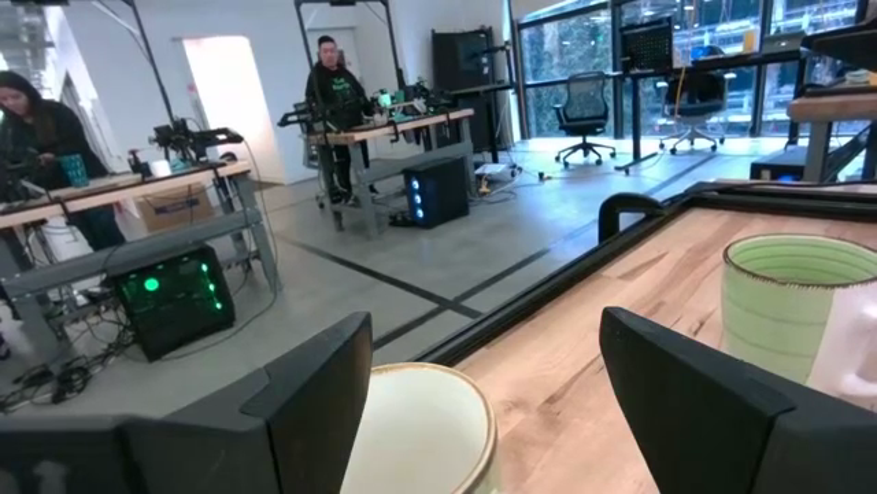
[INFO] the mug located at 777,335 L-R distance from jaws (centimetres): 20.7 right
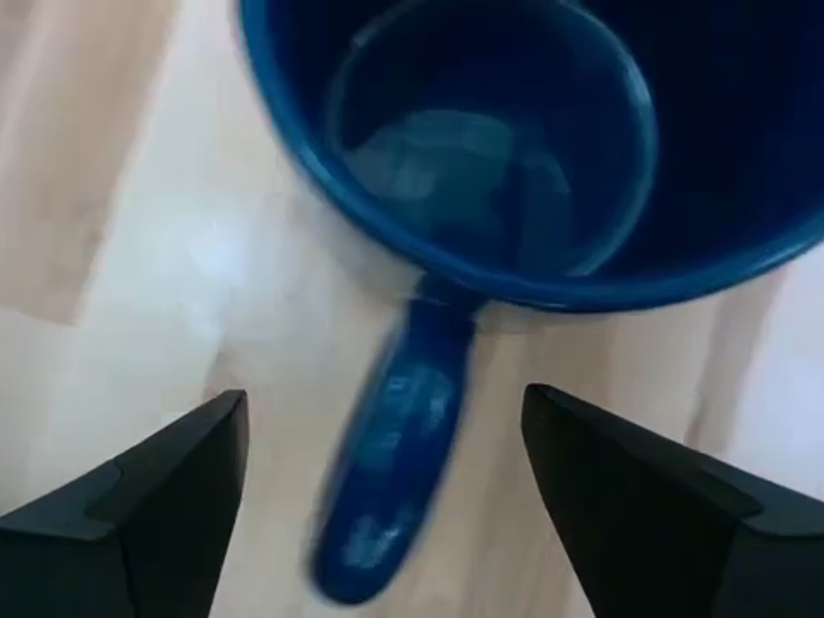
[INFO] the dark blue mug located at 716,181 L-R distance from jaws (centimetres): 7.5 right
